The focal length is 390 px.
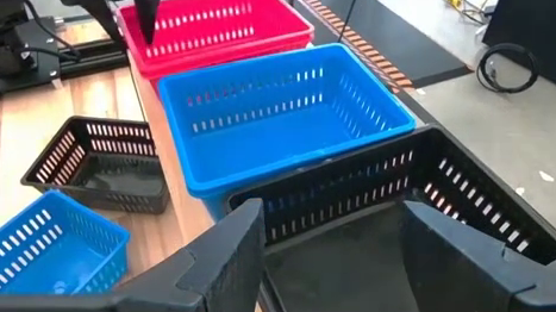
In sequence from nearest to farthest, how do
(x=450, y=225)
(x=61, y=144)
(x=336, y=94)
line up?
(x=450, y=225) < (x=336, y=94) < (x=61, y=144)

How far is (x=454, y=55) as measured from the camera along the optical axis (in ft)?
7.408

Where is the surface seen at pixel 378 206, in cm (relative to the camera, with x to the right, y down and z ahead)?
(7.2, 3.6, 27.1)

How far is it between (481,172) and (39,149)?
21.18 inches

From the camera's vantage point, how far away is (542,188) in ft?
5.035

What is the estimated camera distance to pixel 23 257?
0.404m

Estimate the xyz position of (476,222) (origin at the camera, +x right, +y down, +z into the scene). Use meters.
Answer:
(0.122, 0.041, 0.229)

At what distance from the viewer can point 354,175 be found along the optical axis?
0.822ft

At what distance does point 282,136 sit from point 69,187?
0.256 m

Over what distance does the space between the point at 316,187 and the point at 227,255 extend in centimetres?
17.5

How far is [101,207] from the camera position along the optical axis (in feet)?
1.497

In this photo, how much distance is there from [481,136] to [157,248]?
1729mm

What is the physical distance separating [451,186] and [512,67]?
229.6cm

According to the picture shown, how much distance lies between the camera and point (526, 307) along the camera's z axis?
5.5 cm

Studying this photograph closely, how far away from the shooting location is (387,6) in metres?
2.718

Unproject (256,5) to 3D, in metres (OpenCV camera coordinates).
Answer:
(-0.021, -0.156, 0.395)

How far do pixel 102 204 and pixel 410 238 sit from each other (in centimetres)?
42.2

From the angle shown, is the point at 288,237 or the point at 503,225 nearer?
the point at 503,225

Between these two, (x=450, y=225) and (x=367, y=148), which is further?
(x=367, y=148)

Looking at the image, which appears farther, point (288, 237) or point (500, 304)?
point (288, 237)

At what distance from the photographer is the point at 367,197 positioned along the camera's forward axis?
0.877 ft

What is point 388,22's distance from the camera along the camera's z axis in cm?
254.4

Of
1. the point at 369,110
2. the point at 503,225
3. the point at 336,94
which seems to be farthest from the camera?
the point at 336,94
